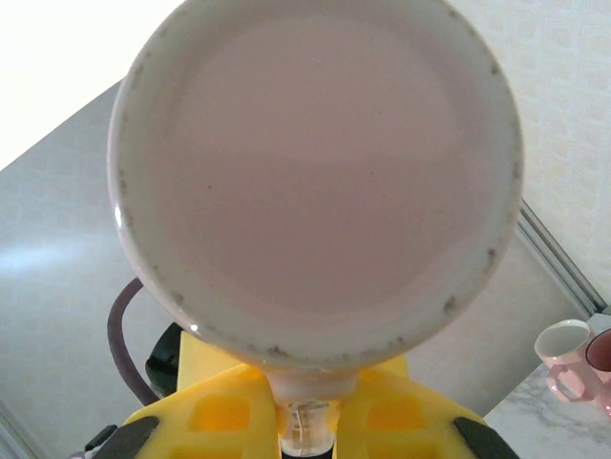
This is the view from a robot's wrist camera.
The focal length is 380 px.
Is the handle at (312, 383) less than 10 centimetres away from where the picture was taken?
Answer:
yep
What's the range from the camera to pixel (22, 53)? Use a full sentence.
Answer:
Pixel (22, 53) is at a depth of 63.6 centimetres.
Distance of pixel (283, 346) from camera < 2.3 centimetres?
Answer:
nope
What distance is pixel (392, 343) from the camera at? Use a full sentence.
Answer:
The distance between the lens and pixel (392, 343) is 5.4 centimetres.
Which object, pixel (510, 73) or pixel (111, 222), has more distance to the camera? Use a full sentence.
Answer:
Looking at pixel (510, 73) and pixel (111, 222), the one further back is pixel (111, 222).
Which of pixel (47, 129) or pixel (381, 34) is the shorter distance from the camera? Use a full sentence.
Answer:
Depth-wise, of pixel (47, 129) and pixel (381, 34), the nearer is pixel (381, 34).
